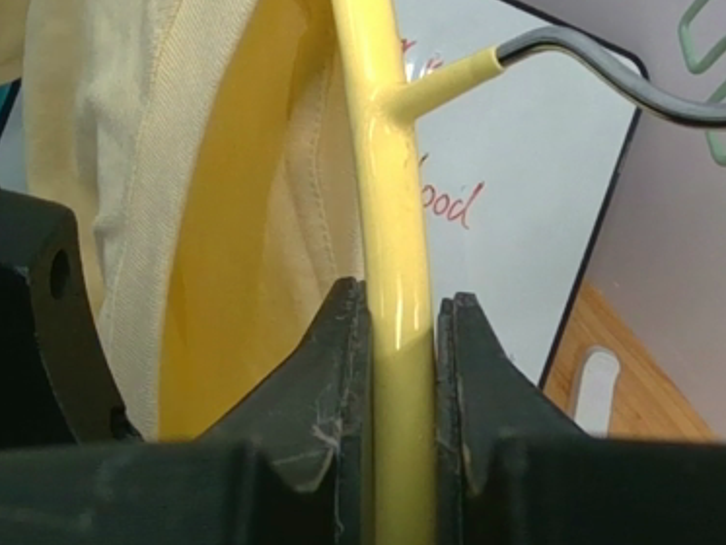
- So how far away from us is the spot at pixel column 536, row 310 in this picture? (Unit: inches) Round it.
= 25
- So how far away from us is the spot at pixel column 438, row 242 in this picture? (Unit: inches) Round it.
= 24
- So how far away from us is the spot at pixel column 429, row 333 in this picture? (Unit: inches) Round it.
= 5
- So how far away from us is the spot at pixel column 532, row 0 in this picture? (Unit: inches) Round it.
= 27
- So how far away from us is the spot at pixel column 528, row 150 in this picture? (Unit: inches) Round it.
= 24
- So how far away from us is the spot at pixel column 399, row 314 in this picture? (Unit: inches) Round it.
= 5
